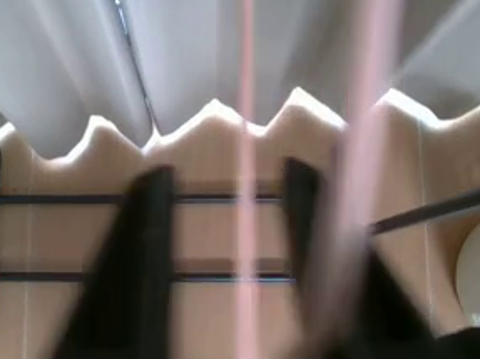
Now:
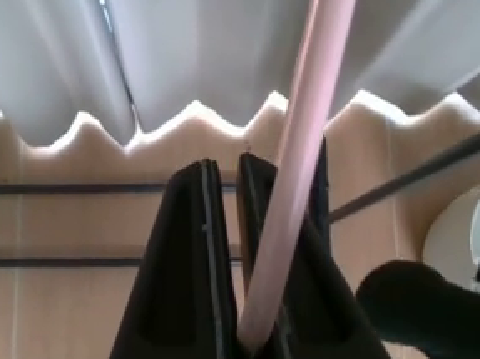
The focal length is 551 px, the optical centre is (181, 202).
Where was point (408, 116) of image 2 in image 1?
[441, 119]
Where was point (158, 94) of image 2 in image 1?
[175, 95]
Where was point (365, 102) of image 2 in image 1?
[395, 103]
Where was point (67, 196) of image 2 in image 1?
[80, 205]
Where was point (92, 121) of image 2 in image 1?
[107, 124]
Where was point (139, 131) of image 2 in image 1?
[156, 133]
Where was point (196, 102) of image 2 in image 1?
[215, 101]
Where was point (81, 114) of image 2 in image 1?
[94, 118]
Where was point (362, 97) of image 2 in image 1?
[392, 98]
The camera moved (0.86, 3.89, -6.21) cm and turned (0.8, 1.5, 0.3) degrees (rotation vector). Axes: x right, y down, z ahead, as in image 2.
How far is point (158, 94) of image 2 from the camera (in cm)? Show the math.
In image 1: (175, 95)
Lens distortion: small
Corrected for the turn = (175, 95) rotated by (-0.8, -1.5, -0.3) degrees = (160, 103)
Disparity in y = 103 − 94 = 9 px, too small to triangulate
Depth by eye ≈ 107.8 cm
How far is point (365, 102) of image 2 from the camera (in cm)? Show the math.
In image 1: (395, 103)
Lens distortion: small
Corrected for the turn = (395, 103) rotated by (-0.8, -1.5, -0.3) degrees = (378, 111)
Disparity in x = 378 − 365 = 13 px
Pixels from centre = 378 − 181 = 197 px
Depth = (focal length × move right − pixels from centre × move ahead) ÷ disparity = (551 × 0.86 − 197 × (-6.21)) ÷ 13 = (473.86 − (-1223.37)) ÷ 13 = 1697.23 ÷ 13 = 130.6 cm
